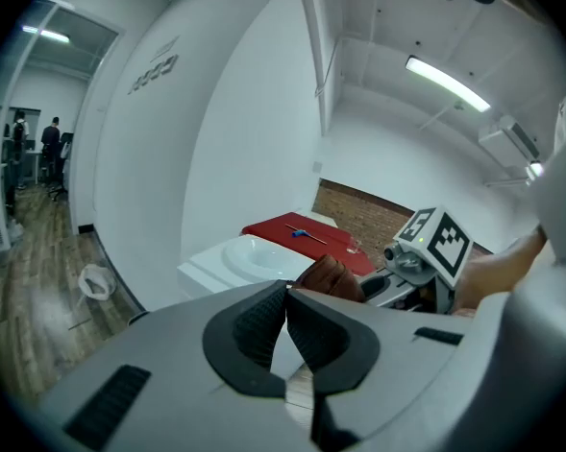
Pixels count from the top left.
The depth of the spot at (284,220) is 1242 mm.
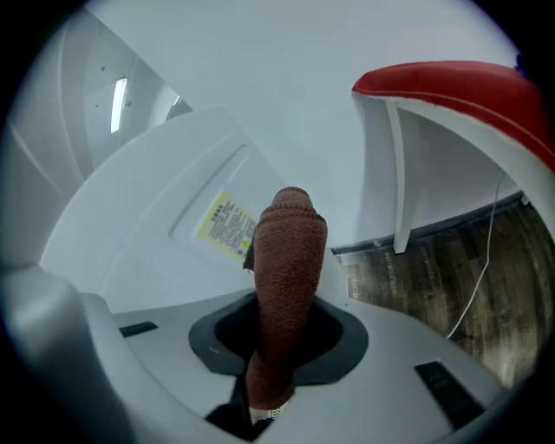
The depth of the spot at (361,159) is 314 mm.
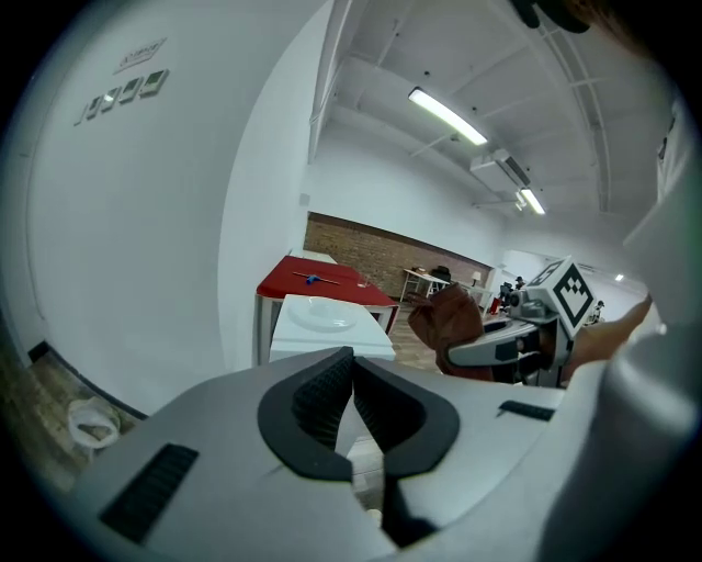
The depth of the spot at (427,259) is 3381 mm.
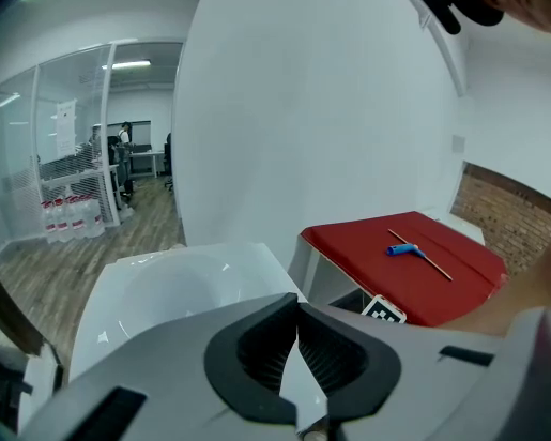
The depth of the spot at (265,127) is 386 mm.
